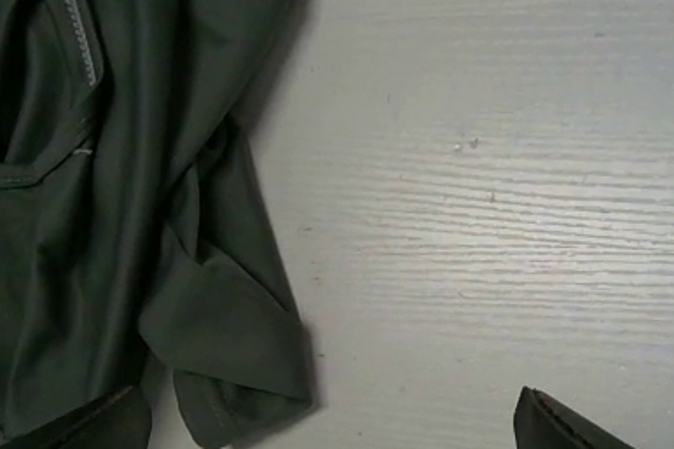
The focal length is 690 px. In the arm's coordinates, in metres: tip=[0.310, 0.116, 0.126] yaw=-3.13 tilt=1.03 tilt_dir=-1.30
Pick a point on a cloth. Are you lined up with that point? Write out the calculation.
Cloth: at (89, 226)
Spot straight below the gripper: (462, 400)
Error right in the image ≈ -0.147 m
Error up in the image ≈ 0.070 m
Image right, in the arm's axes = (cos(yaw), sin(yaw)) = (cos(-3.13), sin(-3.13)) = (-1.000, -0.012)
Image up, in the arm's axes = (-sin(yaw), cos(yaw)) = (0.012, -1.000)
Move = error right × image right + error up × image up = -0.147 × (-1.000, -0.012) + 0.070 × (0.012, -1.000) = (0.148, -0.068) m
Goal = tip + move = (0.310, 0.116) + (0.148, -0.068) = (0.458, 0.048) m
Distance to move = √(0.148² + (-0.068)²) = 0.163 m
Lined up (within 0.02 m)? 0.163 ≥ 0.02, so no
